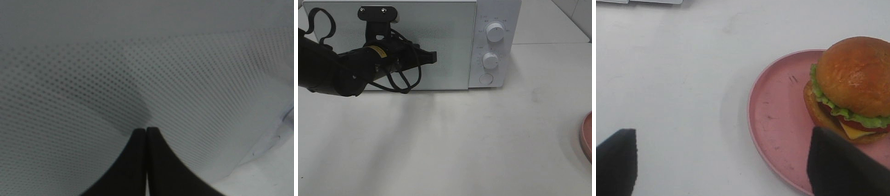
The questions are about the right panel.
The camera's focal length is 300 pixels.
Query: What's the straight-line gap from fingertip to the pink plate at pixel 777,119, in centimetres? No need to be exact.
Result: 27cm
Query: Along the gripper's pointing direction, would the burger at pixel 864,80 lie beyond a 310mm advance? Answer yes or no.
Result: no
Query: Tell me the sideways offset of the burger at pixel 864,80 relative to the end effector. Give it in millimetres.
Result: 137mm right
